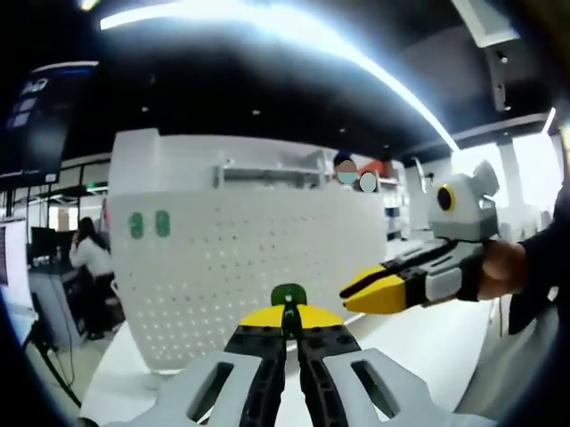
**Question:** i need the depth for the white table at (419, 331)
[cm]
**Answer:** 32.0

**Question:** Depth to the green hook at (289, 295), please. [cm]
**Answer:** 11.4

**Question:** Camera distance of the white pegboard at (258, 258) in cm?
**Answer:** 35.4

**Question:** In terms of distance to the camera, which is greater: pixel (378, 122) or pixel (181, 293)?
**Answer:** pixel (378, 122)

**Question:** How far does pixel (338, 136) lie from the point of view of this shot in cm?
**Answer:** 328.3

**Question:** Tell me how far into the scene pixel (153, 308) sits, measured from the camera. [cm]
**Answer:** 24.7

